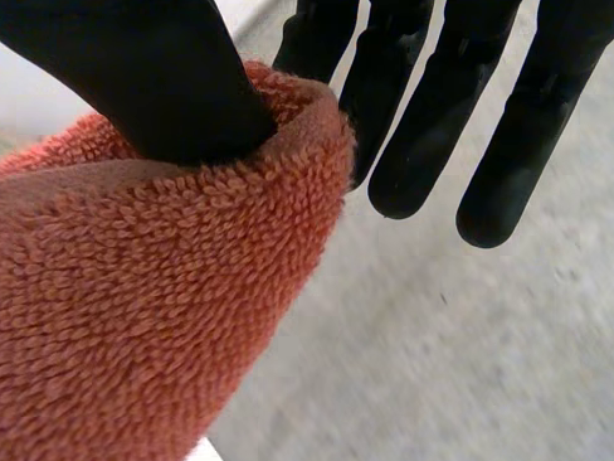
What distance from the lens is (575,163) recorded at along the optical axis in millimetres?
718

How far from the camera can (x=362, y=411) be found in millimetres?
738

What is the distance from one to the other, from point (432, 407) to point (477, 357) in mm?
98

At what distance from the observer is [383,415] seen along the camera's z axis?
726 mm

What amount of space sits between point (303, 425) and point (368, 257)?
0.28 m

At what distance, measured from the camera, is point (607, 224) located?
0.68 meters

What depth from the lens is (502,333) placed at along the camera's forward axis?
27.40 inches

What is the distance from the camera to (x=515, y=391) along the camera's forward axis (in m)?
0.67

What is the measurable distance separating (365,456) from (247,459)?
0.630 feet

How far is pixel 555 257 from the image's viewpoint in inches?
27.40

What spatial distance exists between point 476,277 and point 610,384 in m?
0.22

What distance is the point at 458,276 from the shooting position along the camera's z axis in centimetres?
73.8

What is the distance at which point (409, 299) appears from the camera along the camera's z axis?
29.77 inches

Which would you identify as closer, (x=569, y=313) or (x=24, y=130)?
(x=569, y=313)

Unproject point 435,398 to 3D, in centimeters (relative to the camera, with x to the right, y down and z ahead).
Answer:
(18.7, 24.3, 70.6)

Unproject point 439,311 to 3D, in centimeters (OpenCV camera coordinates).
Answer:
(20.0, 12.2, 73.5)

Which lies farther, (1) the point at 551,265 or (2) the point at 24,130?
(2) the point at 24,130

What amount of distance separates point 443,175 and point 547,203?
6.39 inches

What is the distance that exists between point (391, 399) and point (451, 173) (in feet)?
1.19

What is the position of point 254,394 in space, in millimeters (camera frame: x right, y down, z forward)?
(-84, 265, 805)
